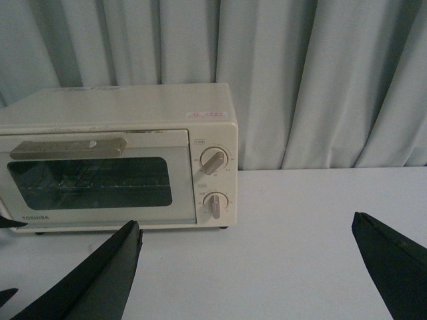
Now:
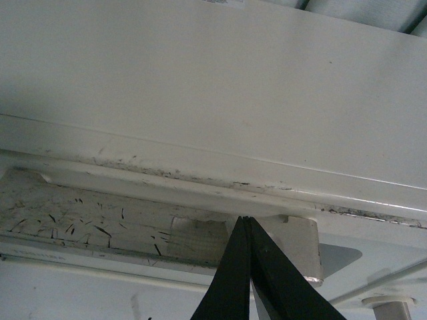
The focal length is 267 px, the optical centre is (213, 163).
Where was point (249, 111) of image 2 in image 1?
[105, 114]
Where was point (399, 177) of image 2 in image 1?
[151, 120]
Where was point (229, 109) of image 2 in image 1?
[98, 114]
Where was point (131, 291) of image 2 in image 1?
[88, 242]
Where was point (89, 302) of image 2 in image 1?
[62, 250]
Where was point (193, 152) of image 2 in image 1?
[80, 124]
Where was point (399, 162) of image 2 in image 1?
[155, 117]
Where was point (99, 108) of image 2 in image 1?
[52, 120]
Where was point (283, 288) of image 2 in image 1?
on the gripper
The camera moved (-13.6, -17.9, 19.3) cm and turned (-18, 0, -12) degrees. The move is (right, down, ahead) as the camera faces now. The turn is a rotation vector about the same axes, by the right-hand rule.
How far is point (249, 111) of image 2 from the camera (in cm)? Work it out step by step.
In image 1: (105, 114)
Lens distortion: small
With the camera's turn undone = (105, 114) rotated by (18, 0, 12) degrees = (114, -7)
Parallax in x = 114 − 249 = -135 px
Pixels from centre = 114 − 213 = -99 px
Depth = (focal length × move right − pixels from centre × move ahead) ÷ parallax = (267 × (-13.6) − (-99) × 19.3) ÷ (-135) = (-3631.2 − (-1910.7)) ÷ (-135) = -1720.5 ÷ (-135) = 12.7 cm
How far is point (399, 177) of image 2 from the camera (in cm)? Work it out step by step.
In image 1: (151, 120)
Lens distortion: small
With the camera's turn undone = (151, 120) rotated by (18, 0, 12) degrees = (165, 13)
Parallax in x = 165 − 399 = -234 px
Pixels from centre = 165 − 213 = -48 px
Depth = (focal length × move right − pixels from centre × move ahead) ÷ parallax = (267 × (-13.6) − (-48) × 19.3) ÷ (-234) = (-3631.2 − (-926.4)) ÷ (-234) = -2704.8 ÷ (-234) = 11.6 cm
